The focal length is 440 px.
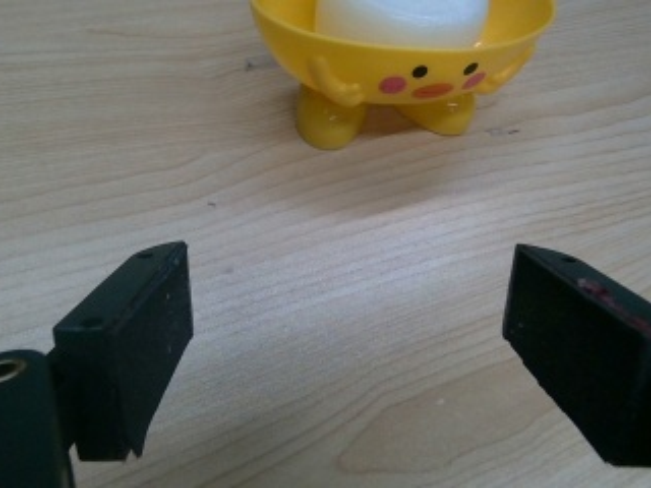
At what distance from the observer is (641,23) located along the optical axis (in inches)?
12.09

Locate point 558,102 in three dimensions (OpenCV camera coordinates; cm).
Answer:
(12.7, -7.7, 24.6)

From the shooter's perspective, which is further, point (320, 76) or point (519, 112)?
point (519, 112)

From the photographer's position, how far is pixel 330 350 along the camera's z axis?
152mm

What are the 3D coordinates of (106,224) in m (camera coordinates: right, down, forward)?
(-0.082, -0.007, 0.162)

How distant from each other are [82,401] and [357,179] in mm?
148

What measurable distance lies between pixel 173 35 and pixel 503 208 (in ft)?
0.602

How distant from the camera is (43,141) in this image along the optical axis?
0.176 meters

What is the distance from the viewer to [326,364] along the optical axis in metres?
0.149

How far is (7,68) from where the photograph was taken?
0.194 metres

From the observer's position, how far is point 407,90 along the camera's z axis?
0.169 m

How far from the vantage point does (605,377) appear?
72mm

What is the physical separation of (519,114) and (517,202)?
61 mm

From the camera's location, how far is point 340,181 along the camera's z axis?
0.191 meters

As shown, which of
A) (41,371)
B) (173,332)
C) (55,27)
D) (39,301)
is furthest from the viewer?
(55,27)

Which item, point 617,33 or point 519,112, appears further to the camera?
point 617,33

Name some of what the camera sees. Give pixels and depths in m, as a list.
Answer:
- cup (403, 62): 0.155 m

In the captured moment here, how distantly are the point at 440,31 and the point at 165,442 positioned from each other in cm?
16.3
